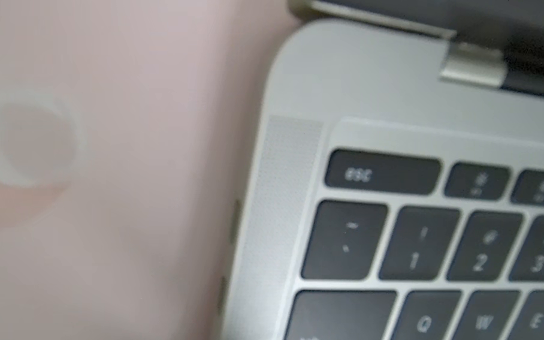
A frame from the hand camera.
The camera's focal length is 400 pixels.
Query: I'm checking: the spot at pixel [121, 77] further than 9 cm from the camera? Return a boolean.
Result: false
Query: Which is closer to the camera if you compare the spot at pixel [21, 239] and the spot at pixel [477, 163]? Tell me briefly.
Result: I'd say the spot at pixel [21, 239].
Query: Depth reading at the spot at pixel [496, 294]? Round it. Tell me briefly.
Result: Close to 11 cm.
